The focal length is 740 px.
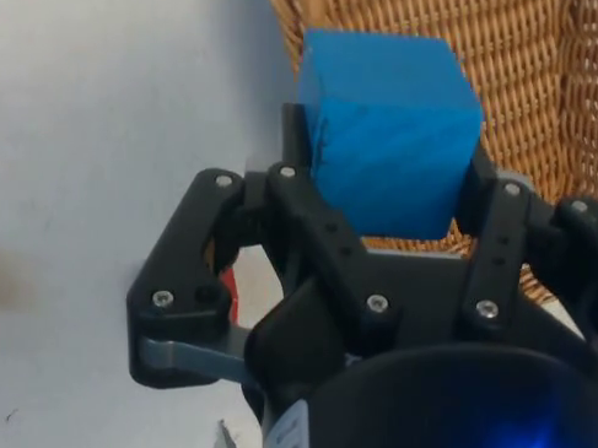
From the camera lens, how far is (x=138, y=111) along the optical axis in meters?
0.427

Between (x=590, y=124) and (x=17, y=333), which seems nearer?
(x=590, y=124)

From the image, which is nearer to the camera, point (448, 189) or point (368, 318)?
point (368, 318)

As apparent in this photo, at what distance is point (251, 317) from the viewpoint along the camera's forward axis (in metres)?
0.527

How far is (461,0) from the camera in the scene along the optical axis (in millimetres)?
412

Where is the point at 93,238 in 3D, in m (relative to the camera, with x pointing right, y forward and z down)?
(-0.129, 0.470, 0.009)

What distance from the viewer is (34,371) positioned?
1.713 ft

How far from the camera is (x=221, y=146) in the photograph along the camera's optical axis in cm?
45.0

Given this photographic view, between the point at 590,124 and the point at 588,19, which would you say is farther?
the point at 590,124

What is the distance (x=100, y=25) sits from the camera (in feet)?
1.303

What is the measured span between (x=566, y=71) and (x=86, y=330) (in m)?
0.350

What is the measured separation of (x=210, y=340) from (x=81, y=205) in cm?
32.9

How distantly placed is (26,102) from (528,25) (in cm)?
28.4

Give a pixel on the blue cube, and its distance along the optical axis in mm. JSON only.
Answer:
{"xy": [389, 129], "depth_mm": 188}

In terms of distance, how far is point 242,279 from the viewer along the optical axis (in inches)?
20.03

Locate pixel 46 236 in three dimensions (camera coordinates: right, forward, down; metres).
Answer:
(-0.157, 0.462, 0.008)

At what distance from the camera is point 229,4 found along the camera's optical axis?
1.323 feet

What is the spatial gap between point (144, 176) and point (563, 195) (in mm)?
275
